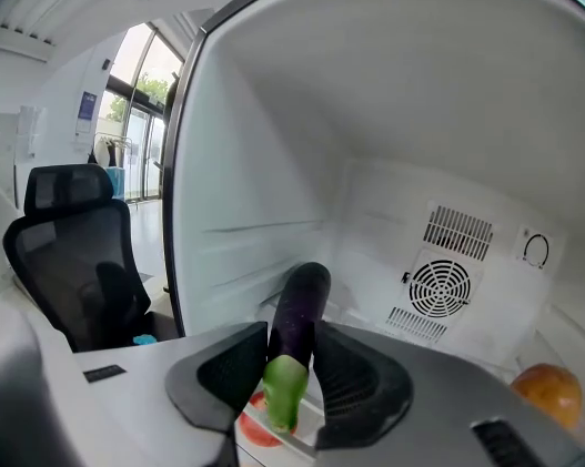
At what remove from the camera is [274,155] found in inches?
4.48

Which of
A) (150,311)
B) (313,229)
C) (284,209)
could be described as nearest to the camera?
(284,209)

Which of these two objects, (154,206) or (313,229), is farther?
(154,206)

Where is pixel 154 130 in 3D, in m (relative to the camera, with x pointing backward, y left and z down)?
(-3.293, 3.604, -2.759)

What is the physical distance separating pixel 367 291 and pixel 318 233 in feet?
0.368

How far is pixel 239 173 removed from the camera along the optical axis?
3.81 inches

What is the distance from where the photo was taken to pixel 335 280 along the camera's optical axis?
9.54 inches

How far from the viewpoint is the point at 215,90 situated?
6.6 centimetres

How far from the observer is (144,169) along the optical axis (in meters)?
3.349

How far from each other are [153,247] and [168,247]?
13.467 ft

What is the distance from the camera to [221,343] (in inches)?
2.68

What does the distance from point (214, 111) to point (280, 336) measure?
13.6 centimetres

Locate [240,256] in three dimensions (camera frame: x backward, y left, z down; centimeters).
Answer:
(-12.0, 3.8, 1.7)

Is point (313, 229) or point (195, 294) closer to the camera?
point (195, 294)

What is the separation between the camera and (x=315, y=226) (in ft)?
0.635

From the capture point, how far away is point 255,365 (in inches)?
3.23

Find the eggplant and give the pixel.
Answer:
(303, 287)

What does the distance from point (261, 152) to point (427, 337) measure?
0.291m
